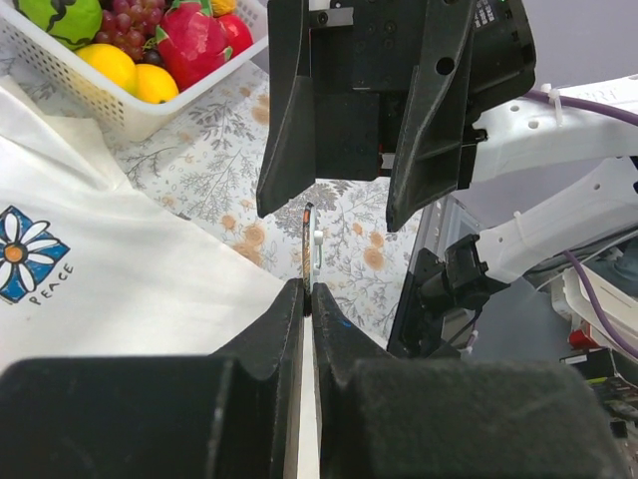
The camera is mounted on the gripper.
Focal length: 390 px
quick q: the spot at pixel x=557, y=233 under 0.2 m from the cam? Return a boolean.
False
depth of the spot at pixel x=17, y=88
About 0.44 m
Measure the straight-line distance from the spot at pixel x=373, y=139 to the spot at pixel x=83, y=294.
About 0.33 m
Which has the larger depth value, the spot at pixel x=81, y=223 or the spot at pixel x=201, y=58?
The spot at pixel x=201, y=58
